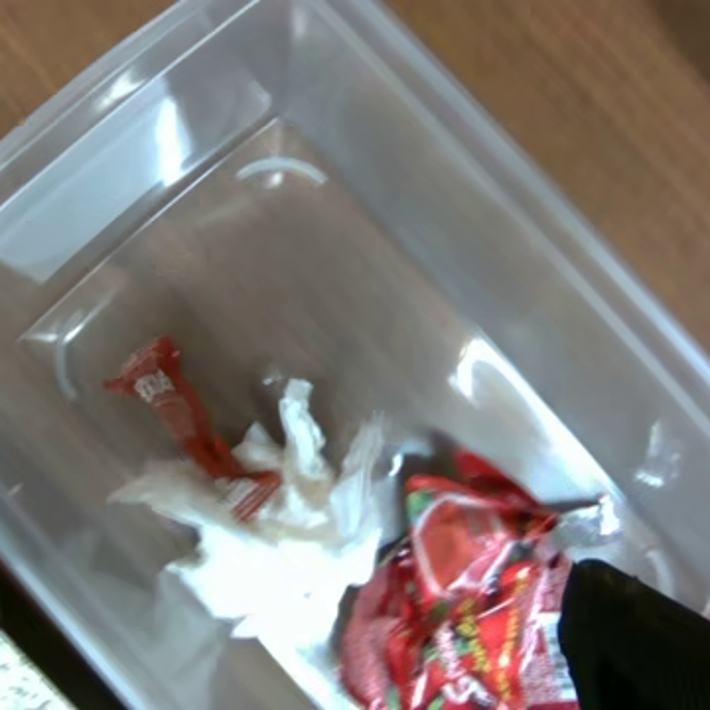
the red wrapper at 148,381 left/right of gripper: left
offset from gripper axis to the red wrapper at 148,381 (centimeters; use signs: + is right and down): (-5.7, 6.0)
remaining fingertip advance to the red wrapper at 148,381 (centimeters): 17.4
